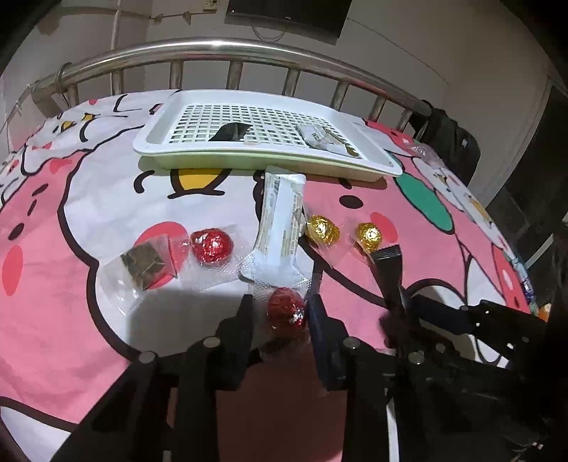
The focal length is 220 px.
The distance from the camera to point 96,256 is 0.12 meters.
Point 150,214 is farther from the camera than point 154,254 by 0.03 meters.
Out of point 164,302 and point 206,144, the one further from the camera is point 206,144.
